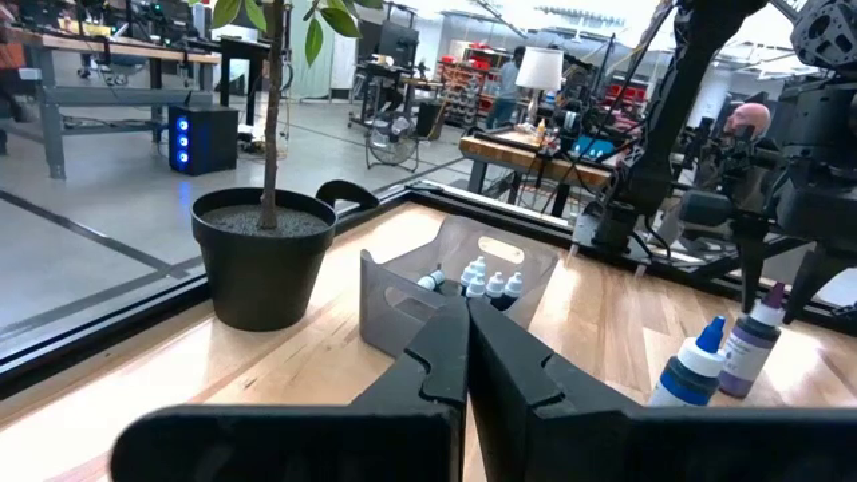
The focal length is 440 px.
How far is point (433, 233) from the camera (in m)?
0.681
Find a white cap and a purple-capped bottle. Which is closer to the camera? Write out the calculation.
White cap: at (496, 283), depth: about 46.9 cm
Purple-capped bottle: at (754, 335), depth: about 40.8 cm
Comparison: 40.8 < 46.9
Closer: purple-capped bottle
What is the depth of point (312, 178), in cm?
301.7
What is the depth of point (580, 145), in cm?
147.8
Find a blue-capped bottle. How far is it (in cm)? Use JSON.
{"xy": [688, 382], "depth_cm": 30.5}
